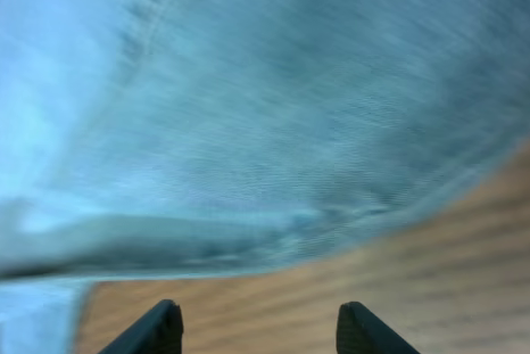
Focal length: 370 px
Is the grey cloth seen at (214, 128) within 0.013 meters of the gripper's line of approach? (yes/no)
no
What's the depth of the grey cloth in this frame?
around 0.175 meters
